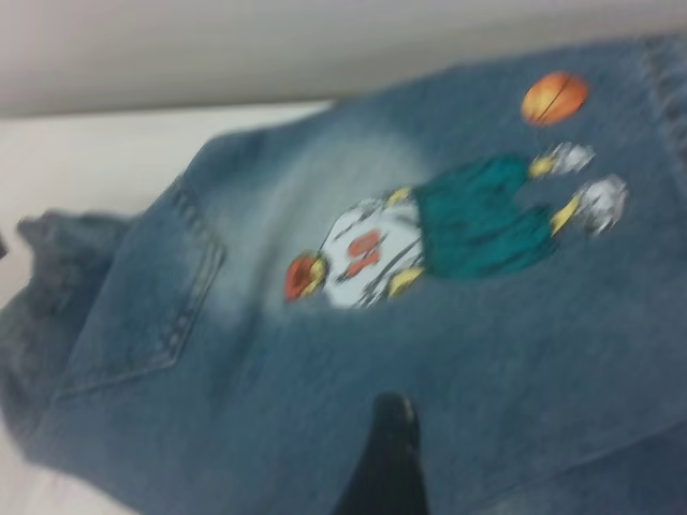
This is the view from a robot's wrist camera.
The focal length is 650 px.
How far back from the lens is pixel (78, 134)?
64.4 centimeters
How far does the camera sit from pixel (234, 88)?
53.0 centimeters
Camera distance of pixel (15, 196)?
64.6 centimeters
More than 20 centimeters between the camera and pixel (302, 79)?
yep
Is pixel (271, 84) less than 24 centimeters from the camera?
nope
